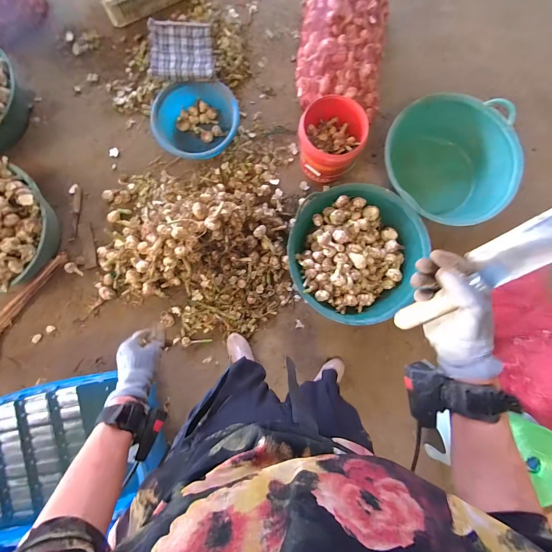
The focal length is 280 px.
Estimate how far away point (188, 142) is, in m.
1.196
